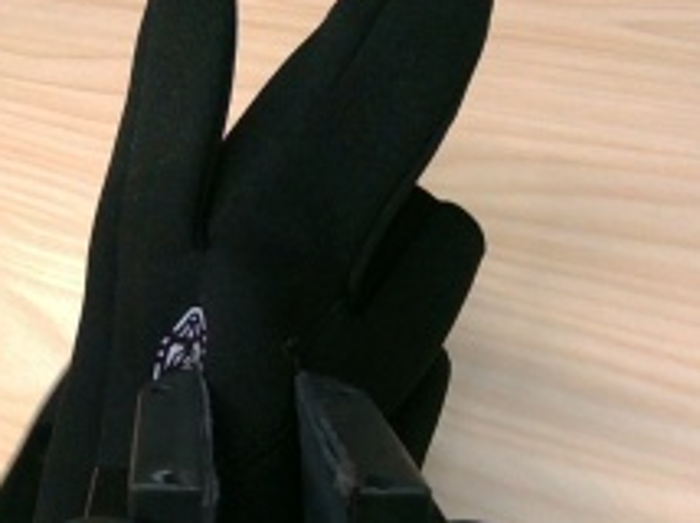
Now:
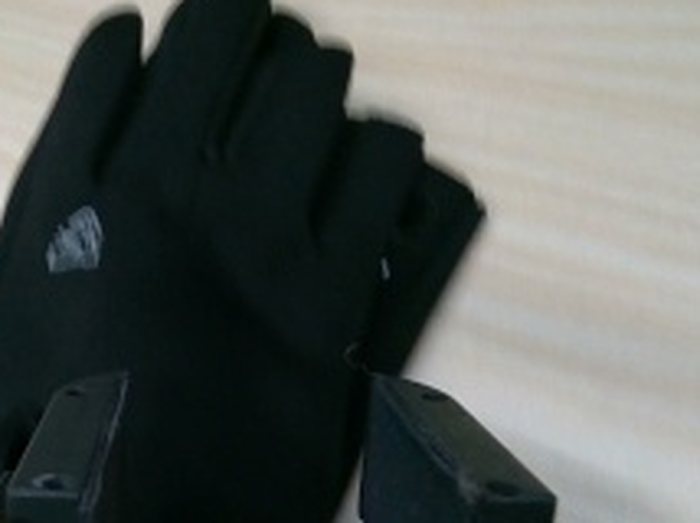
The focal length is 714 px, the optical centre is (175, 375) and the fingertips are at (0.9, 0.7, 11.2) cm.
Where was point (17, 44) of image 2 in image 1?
[25, 191]
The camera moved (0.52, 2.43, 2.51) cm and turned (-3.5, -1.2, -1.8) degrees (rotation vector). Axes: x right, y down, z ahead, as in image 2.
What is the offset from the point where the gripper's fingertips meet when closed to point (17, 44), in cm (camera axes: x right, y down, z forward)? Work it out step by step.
Match in image 1: (25, 191)
Lens distortion: small
Corrected for the turn = (25, 191) rotated by (3.5, 1.2, 1.8) degrees = (45, 140)
Disparity in y = 140 - 44 = 96 px
Pixels from centre = 140 - 375 = -235 px
Depth = (focal length * move down - pixels from centre * move ahead) / disparity = (714 * 2.43 - (-235) * 2.51) / 96 = (1735.02 - (-589.85)) / 96 = 2324.87 / 96 = 24.2 cm
Right of the camera = (x - centre x) * depth / focal length = (17 - 175) * 24.2 / 714 = -5.4 cm
Down from the camera = (y - centre y) * depth / focal length = (44 - 375) * 24.2 / 714 = -11.2 cm
From the fingertips = (right, down, depth) - fingertips = (-5.4, -11.2, 24.2) - (0.9, 0.7, 11.2) = (-6.3, -11.9, 13.0) cm
If I closed now, would that point be between the fingertips? no
